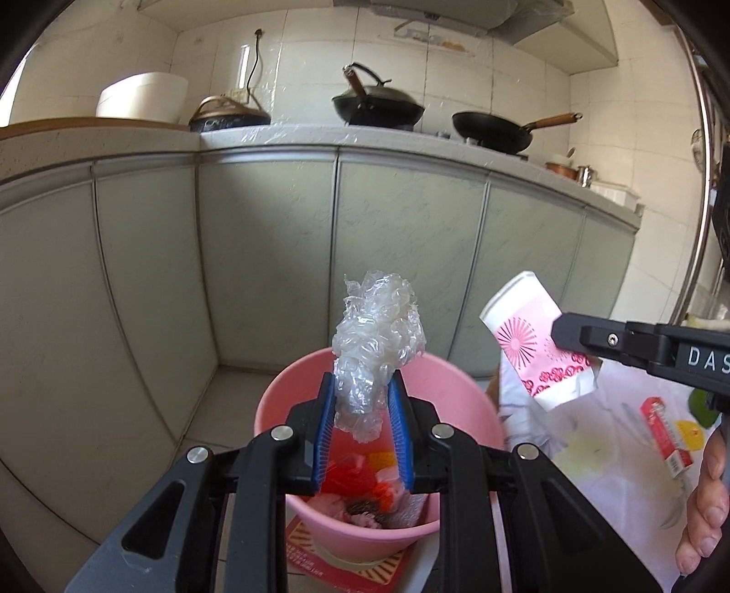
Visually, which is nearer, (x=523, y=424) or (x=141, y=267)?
(x=523, y=424)

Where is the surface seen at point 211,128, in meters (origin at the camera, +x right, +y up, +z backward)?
(-0.434, 0.517, -0.595)

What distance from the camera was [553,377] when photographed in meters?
0.122

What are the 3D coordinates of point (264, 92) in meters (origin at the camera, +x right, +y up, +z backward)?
(-0.435, 0.964, -0.916)

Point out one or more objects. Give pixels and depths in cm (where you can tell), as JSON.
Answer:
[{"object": "wooden handle", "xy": [553, 121], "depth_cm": 57.0}, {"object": "red-and-white carton", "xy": [664, 434]}, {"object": "pink plastic bin", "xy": [456, 392], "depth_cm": 29.3}, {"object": "lidded wok", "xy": [377, 107], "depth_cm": 70.3}, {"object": "red-and-cream printed mat", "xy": [393, 570]}, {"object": "tiled floor", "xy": [228, 392], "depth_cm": 80.4}]

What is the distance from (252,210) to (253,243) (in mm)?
91

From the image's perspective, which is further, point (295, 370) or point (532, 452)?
point (295, 370)

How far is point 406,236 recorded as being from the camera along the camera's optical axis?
709 millimetres

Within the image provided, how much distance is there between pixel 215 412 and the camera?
727 mm

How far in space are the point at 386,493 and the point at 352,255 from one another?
1.853 ft

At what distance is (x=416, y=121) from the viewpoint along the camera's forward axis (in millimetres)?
807

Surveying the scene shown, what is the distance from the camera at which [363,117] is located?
0.747 metres

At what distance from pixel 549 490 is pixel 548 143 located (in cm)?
161.8

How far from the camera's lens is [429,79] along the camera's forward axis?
2.999ft

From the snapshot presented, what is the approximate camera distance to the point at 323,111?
3.249 feet

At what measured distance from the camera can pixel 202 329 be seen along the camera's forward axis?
74.2cm

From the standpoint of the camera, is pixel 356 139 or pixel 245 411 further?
pixel 245 411

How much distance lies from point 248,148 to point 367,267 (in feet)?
1.459
